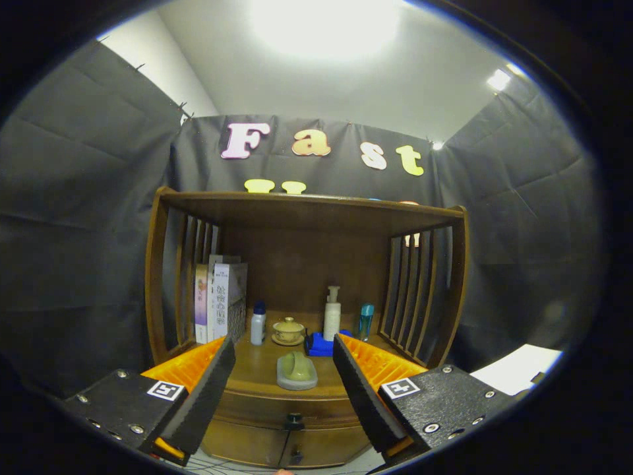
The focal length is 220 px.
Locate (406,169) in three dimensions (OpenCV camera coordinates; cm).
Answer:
(63.5, -52.9, 133.4)

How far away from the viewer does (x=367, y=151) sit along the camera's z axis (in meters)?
1.315

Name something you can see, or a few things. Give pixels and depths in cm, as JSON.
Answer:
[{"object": "grey dish", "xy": [297, 384], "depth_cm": 28.6}, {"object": "blue-capped white bottle", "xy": [258, 323], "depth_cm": 46.9}, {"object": "saucer", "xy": [288, 343], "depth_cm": 48.5}, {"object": "blue block", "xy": [320, 346], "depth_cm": 47.4}, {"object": "pump bottle", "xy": [331, 315], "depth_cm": 53.7}, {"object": "wooden cabinet", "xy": [308, 264], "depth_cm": 63.5}]

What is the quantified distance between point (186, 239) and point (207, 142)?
41.67 inches

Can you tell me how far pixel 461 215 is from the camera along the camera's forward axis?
333 mm

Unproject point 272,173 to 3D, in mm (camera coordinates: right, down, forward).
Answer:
(-236, -414, 1153)

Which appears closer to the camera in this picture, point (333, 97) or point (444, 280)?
point (444, 280)

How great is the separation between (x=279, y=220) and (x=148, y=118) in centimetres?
112.7

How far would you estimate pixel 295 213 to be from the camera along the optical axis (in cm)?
39.4

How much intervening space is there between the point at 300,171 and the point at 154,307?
1094 millimetres

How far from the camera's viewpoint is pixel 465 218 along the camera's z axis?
1.088 feet

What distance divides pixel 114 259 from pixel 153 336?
25.65 inches

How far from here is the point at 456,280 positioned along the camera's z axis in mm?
323

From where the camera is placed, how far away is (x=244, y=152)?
3.791 ft

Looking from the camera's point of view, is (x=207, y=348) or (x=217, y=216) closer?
(x=207, y=348)

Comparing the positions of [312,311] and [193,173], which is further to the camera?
[193,173]

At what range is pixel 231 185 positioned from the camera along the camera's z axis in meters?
1.092
